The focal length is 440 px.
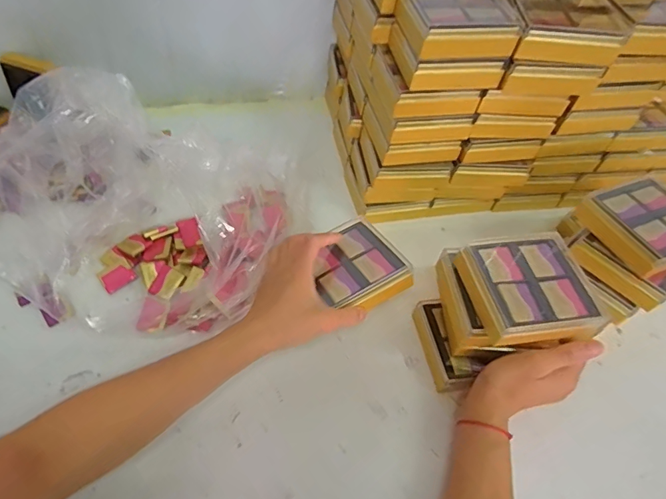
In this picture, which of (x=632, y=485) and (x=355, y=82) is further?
(x=355, y=82)

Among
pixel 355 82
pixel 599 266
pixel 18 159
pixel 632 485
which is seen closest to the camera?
pixel 18 159

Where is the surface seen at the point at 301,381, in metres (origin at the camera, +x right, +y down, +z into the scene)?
(-0.036, 0.145, 0.477)

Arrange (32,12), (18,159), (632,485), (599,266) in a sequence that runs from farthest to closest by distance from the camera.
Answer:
(32,12) → (599,266) → (632,485) → (18,159)

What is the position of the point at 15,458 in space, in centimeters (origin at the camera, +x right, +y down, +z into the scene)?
(-24.2, 15.9, 30.7)

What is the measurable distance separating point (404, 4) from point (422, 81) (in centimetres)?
10.4

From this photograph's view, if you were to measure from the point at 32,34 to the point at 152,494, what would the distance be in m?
0.828

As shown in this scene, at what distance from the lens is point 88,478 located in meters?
0.345

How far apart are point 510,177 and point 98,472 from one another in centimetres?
57.8

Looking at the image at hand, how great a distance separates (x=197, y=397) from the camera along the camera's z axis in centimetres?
39.6

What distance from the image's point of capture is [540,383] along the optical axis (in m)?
0.436

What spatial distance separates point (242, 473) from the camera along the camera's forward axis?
41.6 centimetres

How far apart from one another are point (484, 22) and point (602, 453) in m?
0.450

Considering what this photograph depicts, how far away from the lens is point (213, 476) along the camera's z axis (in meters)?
0.411

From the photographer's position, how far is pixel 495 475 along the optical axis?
1.272 ft

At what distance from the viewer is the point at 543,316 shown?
41.3 centimetres

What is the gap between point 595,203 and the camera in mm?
528

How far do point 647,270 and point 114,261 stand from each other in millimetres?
600

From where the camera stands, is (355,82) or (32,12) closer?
(355,82)

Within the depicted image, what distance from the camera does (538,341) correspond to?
44.0 centimetres

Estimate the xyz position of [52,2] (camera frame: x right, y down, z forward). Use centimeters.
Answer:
(-50.2, -44.4, 73.6)

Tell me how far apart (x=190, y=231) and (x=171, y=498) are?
12.79 inches

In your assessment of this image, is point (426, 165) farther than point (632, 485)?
Yes
